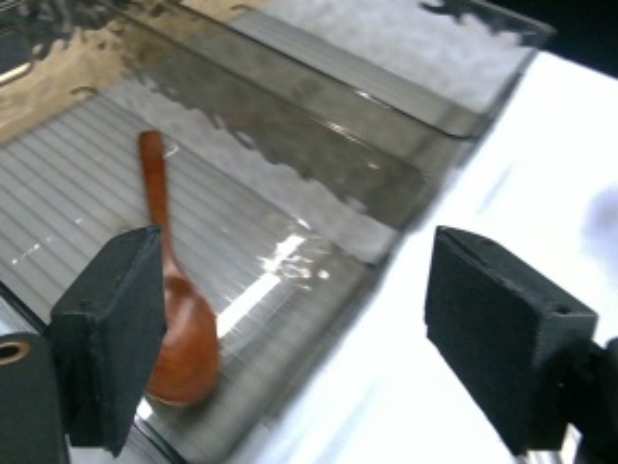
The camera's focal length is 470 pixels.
Pick the farther one: point (x=499, y=68) or point (x=137, y=48).
Answer: point (x=499, y=68)
Pick the farther one: point (x=72, y=20) or point (x=204, y=404).
Answer: point (x=72, y=20)
Pick the farther one: point (x=207, y=441) or point (x=599, y=298).
Answer: point (x=599, y=298)
Report the depth value at point (x=181, y=118). No need to be exact.
Answer: approximately 29 cm
How far is point (x=204, y=404) away from point (x=181, y=118)? No need to be exact.
Answer: approximately 18 cm
How much distance lies between point (x=499, y=68) and point (x=72, y=20), point to point? No need to be exact.
Answer: approximately 29 cm
